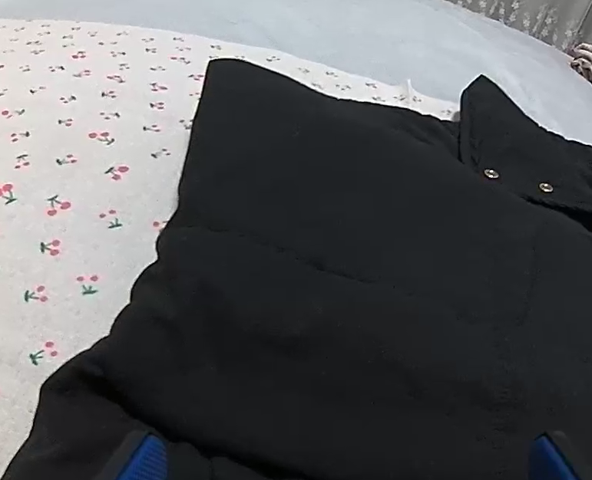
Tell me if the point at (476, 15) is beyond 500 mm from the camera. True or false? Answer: true
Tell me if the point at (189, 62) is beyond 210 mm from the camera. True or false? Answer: true
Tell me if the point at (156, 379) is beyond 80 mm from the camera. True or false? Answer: true
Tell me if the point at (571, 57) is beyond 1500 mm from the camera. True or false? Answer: false
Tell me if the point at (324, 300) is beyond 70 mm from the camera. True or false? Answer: true
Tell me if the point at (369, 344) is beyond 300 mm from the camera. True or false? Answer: false
